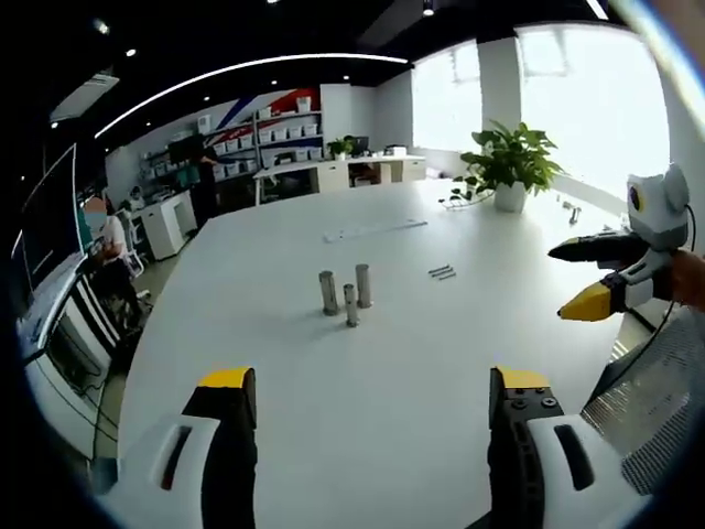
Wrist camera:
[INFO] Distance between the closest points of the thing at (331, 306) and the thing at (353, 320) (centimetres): 3
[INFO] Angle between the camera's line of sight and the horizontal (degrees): 29
